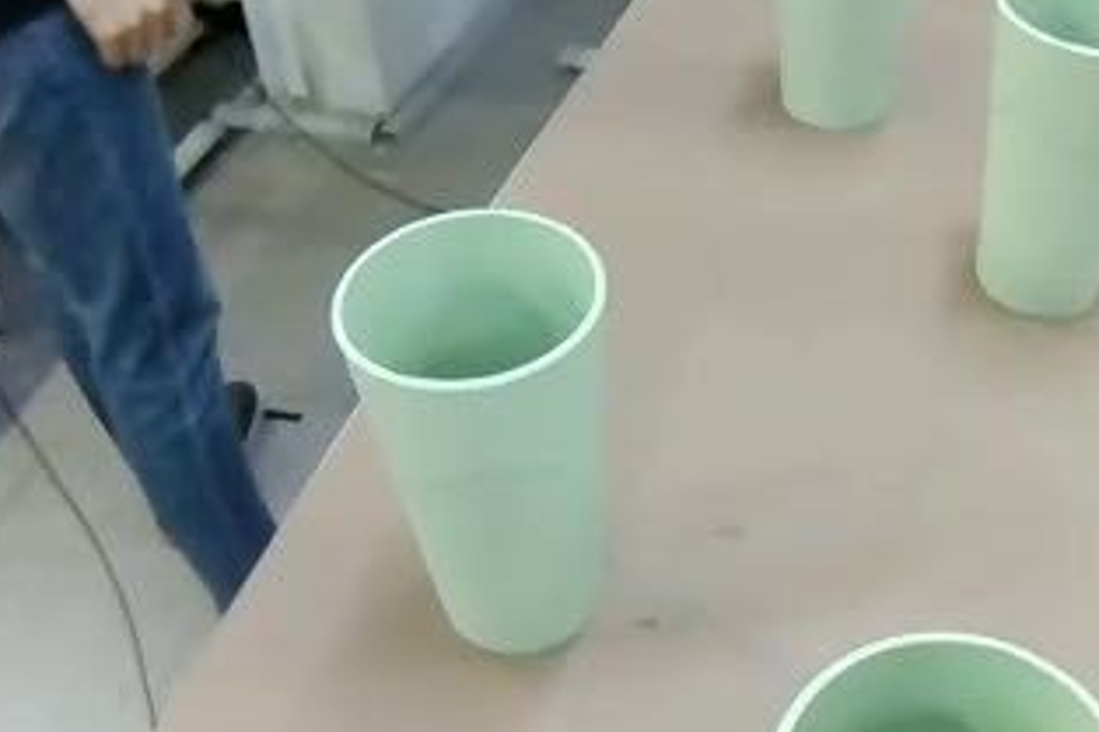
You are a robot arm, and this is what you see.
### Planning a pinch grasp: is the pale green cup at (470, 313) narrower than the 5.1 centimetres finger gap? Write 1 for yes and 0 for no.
0

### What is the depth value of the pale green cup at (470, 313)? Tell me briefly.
Close to 44.5 centimetres.

